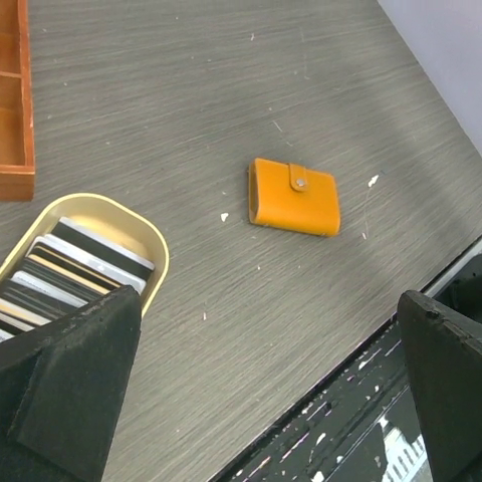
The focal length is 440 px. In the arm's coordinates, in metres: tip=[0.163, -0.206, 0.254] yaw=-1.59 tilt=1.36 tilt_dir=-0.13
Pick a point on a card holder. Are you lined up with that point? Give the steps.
Card holder: at (294, 205)
Where the gripper would land if lowered straight down: (122, 386)
Offset right in the picture: about 0.144 m
Offset up in the picture: about 0.192 m
Picture right, in the arm's axes = (cos(yaw), sin(yaw)) = (cos(-1.59), sin(-1.59)) = (-0.019, -1.000)
Picture up, in the arm's axes = (-sin(yaw), cos(yaw)) = (1.000, -0.019)
Move = offset right * picture right + offset up * picture up = 0.144 * (-0.019, -1.000) + 0.192 * (1.000, -0.019) = (0.189, -0.148) m
Goal = tip + move = (0.163, -0.206) + (0.189, -0.148) = (0.352, -0.354) m
Distance to move = sqrt(0.189^2 + (-0.148)^2) = 0.240 m
Lined up (within 0.02 m)? 0.240 >= 0.02, so no
